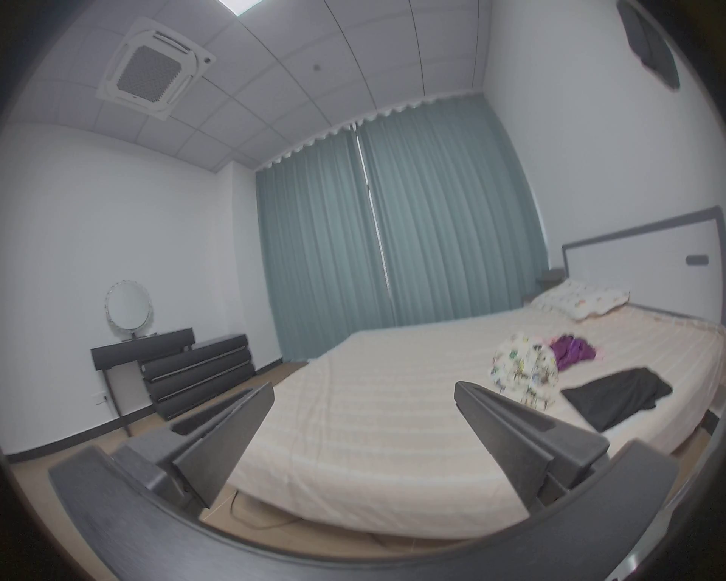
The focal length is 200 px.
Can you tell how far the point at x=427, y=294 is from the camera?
Approx. 1.902 meters.

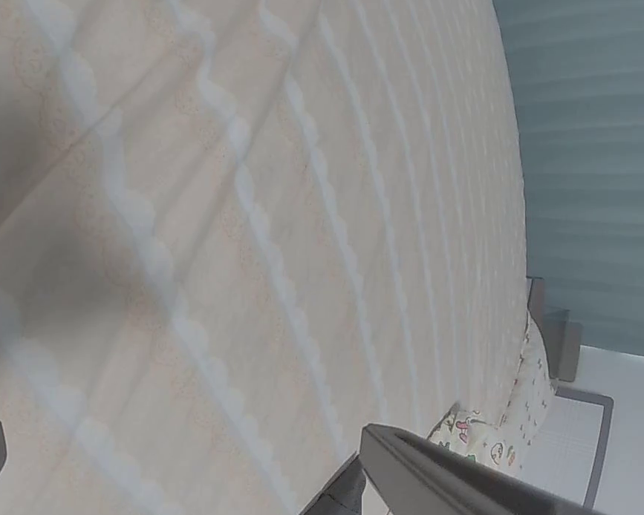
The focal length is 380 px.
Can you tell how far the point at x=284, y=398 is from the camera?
Approx. 0.276 meters.

